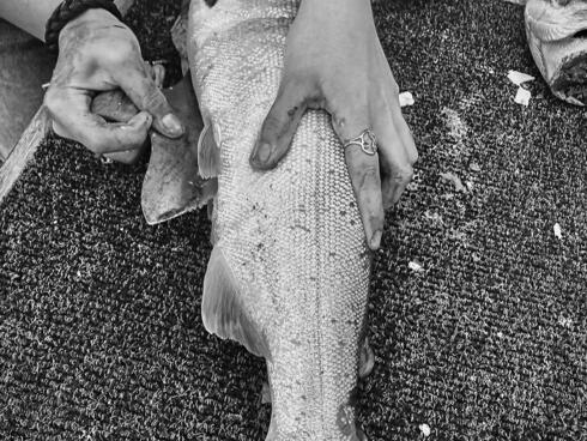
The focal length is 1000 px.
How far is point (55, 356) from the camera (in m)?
0.64
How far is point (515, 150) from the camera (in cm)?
73.2
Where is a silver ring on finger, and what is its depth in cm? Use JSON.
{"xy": [364, 142], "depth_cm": 58.7}
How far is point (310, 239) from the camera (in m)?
0.57
